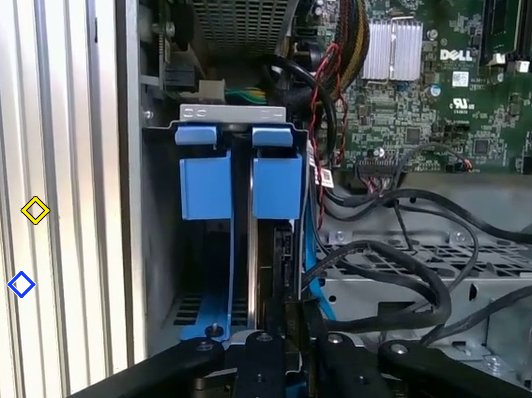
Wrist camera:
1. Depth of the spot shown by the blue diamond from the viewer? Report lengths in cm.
30.7
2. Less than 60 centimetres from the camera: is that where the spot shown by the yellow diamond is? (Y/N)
Y
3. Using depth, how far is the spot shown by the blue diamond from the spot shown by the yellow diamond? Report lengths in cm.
6.5
